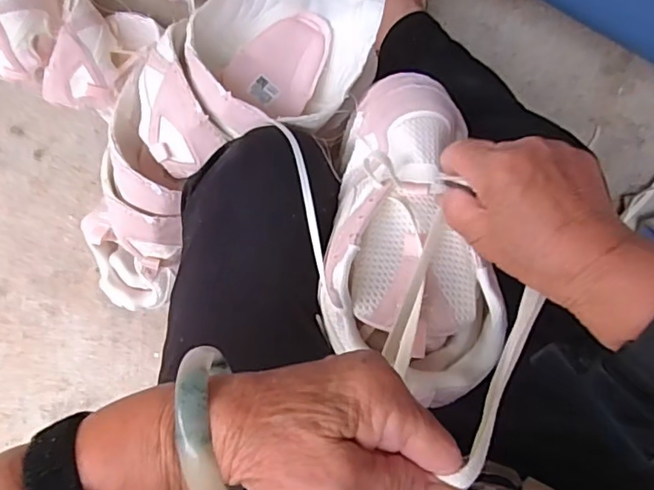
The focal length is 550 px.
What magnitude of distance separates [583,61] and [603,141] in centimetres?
11.3

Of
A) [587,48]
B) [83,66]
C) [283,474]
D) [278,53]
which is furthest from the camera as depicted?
[587,48]

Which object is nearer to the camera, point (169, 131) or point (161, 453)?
point (161, 453)

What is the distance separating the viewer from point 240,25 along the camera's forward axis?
523mm

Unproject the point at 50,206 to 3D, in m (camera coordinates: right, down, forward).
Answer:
(-0.404, -0.057, 0.788)

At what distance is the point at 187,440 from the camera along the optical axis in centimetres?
20.5

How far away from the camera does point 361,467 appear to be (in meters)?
0.203

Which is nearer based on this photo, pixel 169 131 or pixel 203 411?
pixel 203 411

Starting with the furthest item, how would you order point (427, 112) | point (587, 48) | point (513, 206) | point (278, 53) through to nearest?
point (587, 48) → point (278, 53) → point (427, 112) → point (513, 206)

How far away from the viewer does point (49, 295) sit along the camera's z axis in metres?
0.784

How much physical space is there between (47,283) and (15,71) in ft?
0.963

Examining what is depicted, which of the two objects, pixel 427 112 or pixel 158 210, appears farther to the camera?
pixel 158 210

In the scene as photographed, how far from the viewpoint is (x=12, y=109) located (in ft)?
2.567

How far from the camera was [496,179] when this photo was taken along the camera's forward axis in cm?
29.6

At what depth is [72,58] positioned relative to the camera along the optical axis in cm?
66.3

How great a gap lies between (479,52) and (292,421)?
71.3cm

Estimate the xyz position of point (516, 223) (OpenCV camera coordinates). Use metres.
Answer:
(0.098, -0.011, 0.294)

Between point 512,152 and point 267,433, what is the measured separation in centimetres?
19.1

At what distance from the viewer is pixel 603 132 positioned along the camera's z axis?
0.790 metres

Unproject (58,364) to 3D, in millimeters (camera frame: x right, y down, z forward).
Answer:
(-389, 173, 780)

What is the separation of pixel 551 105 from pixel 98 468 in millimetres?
758

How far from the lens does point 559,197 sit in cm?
29.0

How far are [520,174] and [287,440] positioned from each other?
18.1 centimetres
